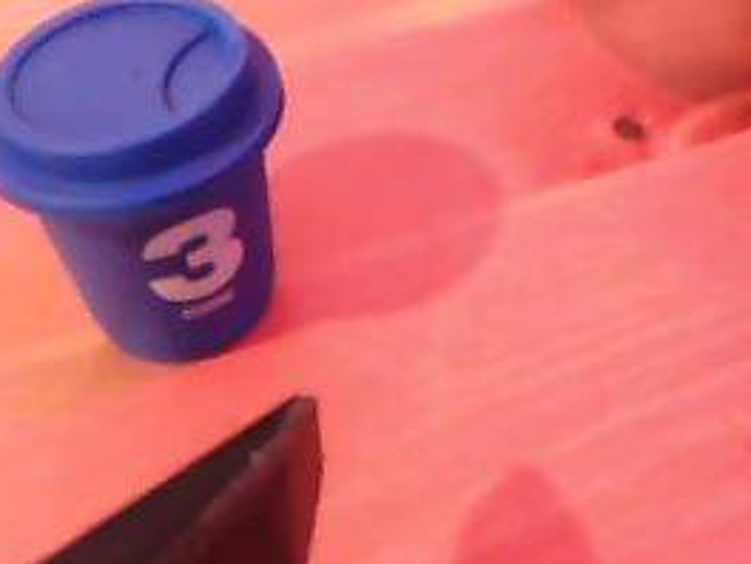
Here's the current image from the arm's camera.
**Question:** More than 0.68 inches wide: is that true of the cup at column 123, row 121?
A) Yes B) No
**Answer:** A

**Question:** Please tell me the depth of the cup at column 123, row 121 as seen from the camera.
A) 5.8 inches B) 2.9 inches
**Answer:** A

